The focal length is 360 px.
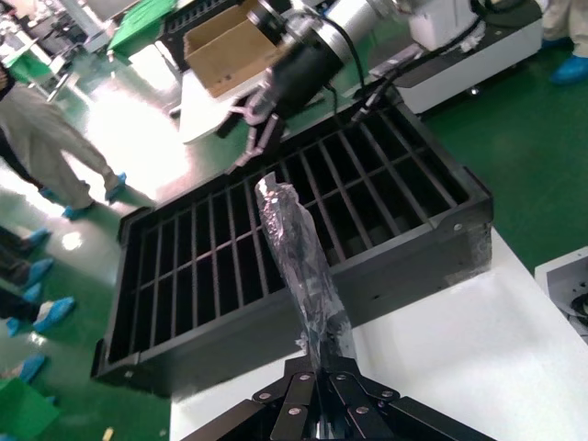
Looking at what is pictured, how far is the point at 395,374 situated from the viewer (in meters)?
0.486

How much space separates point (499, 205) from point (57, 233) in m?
2.923

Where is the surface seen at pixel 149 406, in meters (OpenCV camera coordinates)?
(-0.592, 0.777, 1.477)

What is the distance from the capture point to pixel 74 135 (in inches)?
95.16

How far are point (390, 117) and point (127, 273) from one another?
53.0 centimetres

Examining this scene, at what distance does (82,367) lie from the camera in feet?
5.829

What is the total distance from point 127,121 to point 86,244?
1622 millimetres

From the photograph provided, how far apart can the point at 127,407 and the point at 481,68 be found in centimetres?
210.0

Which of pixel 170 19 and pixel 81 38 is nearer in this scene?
pixel 170 19

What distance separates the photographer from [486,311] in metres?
0.485

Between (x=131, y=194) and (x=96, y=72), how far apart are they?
3.787 meters

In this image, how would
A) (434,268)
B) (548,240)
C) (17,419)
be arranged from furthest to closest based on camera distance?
(548,240), (17,419), (434,268)

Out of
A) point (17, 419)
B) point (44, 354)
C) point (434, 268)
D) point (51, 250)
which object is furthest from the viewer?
point (51, 250)

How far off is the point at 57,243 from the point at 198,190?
98.56 inches

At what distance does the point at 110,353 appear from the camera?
512mm

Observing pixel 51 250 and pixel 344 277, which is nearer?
pixel 344 277

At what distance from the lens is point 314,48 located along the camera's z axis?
51.8cm

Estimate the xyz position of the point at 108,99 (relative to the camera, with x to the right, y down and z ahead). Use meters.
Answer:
(-2.187, -1.421, 4.262)

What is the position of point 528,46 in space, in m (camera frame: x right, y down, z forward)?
(1.008, -0.735, 1.517)

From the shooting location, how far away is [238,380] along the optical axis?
57.8cm

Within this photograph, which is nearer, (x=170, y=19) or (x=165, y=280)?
(x=165, y=280)

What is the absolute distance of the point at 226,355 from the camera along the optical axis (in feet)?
1.711

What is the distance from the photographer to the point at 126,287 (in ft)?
2.003
